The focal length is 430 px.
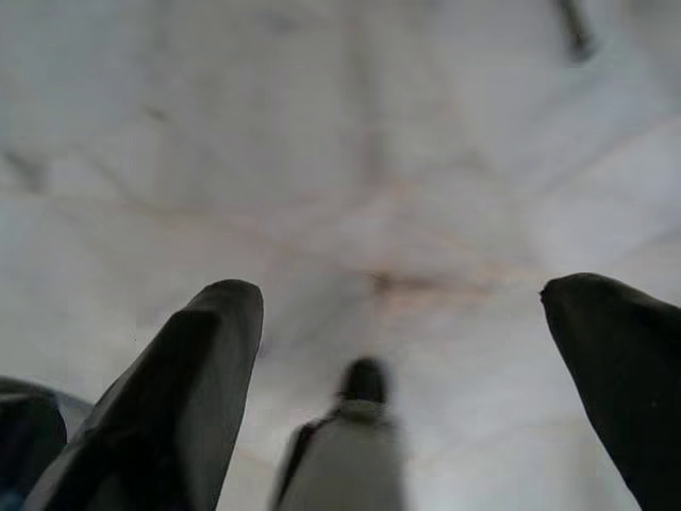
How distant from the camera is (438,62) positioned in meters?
0.755

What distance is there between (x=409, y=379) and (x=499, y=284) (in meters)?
0.202

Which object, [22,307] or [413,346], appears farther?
[22,307]

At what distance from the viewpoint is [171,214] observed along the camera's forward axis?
2.580ft

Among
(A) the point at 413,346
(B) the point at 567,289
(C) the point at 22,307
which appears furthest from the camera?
(C) the point at 22,307

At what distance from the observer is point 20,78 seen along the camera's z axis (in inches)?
31.81

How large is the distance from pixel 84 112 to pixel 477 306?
787 mm

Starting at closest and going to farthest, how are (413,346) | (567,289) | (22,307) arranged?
1. (567,289)
2. (413,346)
3. (22,307)

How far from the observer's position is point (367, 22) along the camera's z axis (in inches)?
30.28

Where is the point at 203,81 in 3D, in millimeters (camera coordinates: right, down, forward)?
(-253, -309, 785)

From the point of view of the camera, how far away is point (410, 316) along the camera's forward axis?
66.8cm

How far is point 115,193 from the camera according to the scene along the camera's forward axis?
797 mm

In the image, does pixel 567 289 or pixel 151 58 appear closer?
pixel 567 289

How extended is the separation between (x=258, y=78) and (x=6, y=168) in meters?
0.510

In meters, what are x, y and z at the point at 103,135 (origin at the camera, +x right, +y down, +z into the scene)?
(-0.446, -0.213, 0.799)

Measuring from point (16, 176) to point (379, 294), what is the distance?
2.363 feet

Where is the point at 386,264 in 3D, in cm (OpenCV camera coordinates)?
(7.2, 2.4, 67.8)

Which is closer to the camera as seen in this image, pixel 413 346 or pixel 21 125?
pixel 413 346

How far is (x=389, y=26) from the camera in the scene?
0.767m

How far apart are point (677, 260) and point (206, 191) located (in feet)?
2.577

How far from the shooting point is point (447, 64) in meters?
0.753

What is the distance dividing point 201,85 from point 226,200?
218 mm

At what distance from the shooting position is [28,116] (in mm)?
807
